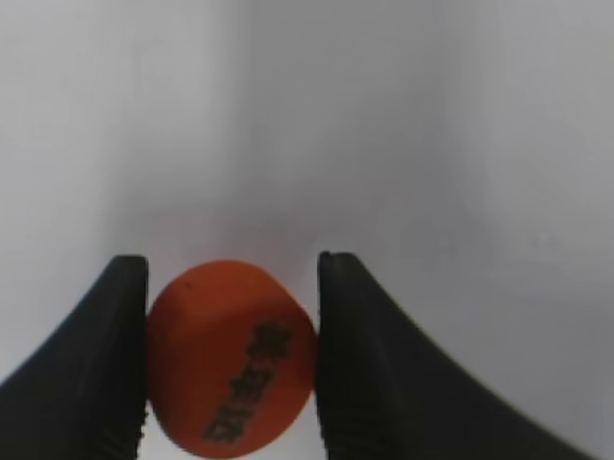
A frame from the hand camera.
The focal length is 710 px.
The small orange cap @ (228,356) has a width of 2.5 centimetres.
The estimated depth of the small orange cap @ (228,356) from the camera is 10.2 centimetres.
